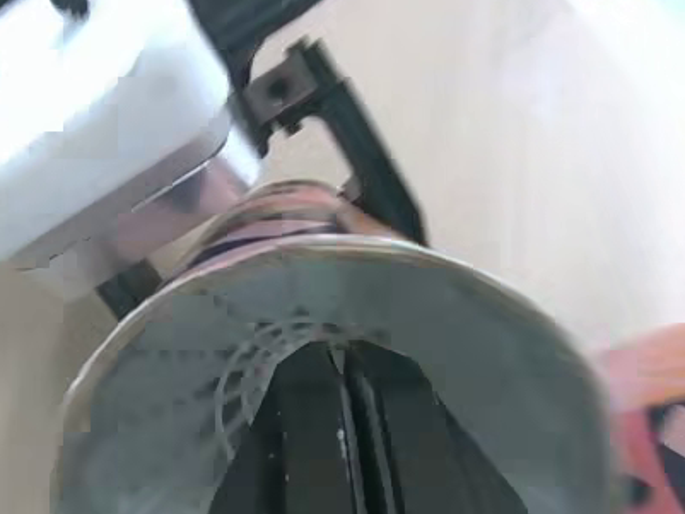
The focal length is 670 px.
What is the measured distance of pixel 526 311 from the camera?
8.4cm

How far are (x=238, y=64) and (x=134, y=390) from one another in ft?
0.177

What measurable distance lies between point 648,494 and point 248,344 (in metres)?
0.132

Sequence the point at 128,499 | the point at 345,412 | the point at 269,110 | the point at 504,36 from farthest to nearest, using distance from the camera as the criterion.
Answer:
1. the point at 504,36
2. the point at 269,110
3. the point at 128,499
4. the point at 345,412

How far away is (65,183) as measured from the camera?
8.9 centimetres

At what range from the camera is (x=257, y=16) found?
4.13 inches

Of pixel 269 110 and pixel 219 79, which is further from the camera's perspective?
pixel 269 110

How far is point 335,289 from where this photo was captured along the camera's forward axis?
3.75 inches

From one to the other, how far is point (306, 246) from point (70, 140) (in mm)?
34

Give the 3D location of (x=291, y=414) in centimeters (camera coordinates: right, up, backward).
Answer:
(-0.6, -1.8, -7.4)

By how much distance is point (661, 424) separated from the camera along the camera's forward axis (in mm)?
178

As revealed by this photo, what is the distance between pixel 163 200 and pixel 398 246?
40 millimetres

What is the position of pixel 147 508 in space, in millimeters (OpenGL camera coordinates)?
(-31, -40, -101)

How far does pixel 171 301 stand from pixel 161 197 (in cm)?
2.0

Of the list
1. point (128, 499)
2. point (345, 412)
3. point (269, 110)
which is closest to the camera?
point (345, 412)

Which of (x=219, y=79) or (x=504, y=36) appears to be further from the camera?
(x=504, y=36)

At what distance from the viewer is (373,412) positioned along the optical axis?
76 millimetres

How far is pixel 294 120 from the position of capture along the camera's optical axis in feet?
0.550

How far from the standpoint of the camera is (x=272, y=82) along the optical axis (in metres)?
0.163

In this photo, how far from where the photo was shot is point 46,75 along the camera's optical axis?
0.300ft

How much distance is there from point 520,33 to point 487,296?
43.5 cm

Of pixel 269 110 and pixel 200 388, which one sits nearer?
pixel 200 388

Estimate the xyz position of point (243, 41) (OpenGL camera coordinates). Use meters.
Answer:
(-0.016, 0.034, -0.106)
